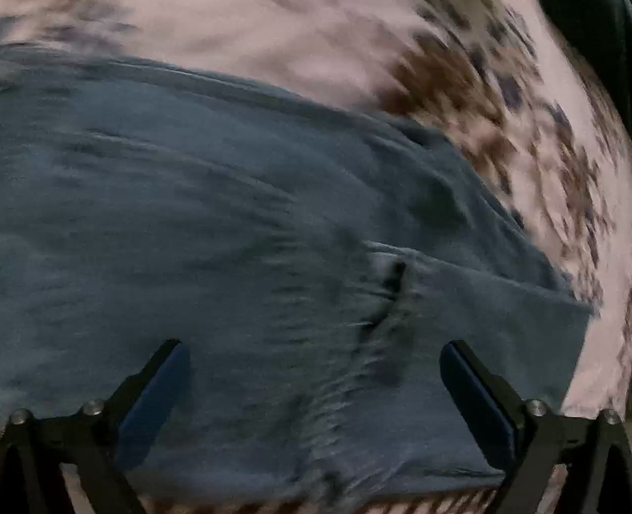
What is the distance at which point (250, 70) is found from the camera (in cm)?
15.2

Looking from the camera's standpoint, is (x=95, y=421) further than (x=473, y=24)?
No

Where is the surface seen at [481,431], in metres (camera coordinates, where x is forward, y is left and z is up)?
(0.072, -0.050, -0.054)

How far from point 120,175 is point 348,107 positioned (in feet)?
0.438

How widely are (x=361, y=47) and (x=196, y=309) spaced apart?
0.193 metres

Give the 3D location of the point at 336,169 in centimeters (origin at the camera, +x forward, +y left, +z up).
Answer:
(15.0, -1.0, 4.4)

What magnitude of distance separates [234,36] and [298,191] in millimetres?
113

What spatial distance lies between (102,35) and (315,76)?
148 mm

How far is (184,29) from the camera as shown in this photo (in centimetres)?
13.8

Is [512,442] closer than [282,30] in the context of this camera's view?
Yes

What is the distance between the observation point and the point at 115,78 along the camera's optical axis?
11.2 cm

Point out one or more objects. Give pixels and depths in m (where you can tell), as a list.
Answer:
- patterned bedspread (271, 5): 0.154 m
- dark teal cushion (622, 60)

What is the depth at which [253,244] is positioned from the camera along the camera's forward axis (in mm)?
131

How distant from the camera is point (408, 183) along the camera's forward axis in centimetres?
16.8

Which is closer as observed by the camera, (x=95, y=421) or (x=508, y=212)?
(x=95, y=421)

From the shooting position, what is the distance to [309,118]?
147 millimetres

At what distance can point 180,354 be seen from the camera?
0.322 feet

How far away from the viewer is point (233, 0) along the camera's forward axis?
0.147 meters
